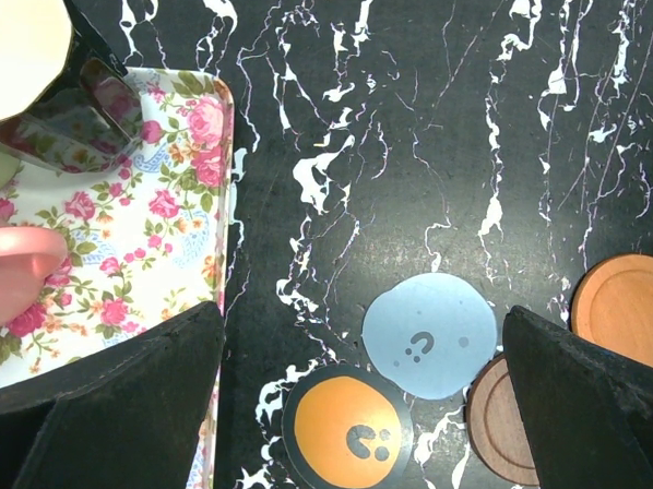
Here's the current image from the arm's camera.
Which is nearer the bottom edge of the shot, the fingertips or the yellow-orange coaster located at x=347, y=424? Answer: The yellow-orange coaster located at x=347, y=424 is closer to the bottom edge than the fingertips.
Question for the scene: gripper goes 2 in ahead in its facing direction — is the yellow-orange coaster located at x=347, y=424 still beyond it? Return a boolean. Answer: false
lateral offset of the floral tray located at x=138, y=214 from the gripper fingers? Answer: Seen from the wrist camera, the floral tray located at x=138, y=214 is offset from the fingertips by 5.9 in to the left.
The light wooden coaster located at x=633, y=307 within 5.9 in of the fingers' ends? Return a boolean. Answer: false
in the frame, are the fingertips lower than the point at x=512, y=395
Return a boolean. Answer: False.
